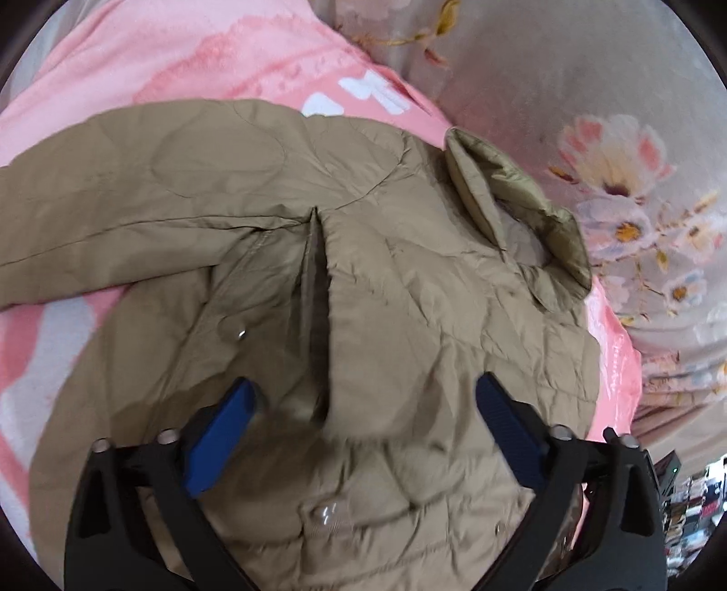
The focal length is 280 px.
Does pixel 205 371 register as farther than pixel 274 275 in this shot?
No

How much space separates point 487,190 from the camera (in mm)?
243

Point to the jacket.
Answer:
(409, 296)

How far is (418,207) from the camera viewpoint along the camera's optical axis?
231 mm

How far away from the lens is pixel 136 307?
0.098 meters

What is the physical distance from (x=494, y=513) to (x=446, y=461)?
6.5cm

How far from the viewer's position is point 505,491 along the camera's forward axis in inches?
5.54

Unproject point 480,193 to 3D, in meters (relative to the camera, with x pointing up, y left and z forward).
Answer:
(0.097, -0.112, 0.237)

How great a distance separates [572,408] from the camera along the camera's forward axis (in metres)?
0.229

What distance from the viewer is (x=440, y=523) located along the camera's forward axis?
0.383 ft

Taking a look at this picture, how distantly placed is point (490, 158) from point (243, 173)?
0.237 metres

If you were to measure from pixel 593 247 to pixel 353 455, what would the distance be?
0.591 meters

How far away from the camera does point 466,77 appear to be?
0.281 m

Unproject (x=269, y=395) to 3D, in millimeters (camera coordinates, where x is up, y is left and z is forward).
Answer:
(-45, 42, 115)

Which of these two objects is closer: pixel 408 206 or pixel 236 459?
pixel 236 459

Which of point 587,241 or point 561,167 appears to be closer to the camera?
point 561,167

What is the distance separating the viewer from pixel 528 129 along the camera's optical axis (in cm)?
29.6

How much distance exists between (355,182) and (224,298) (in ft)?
0.447
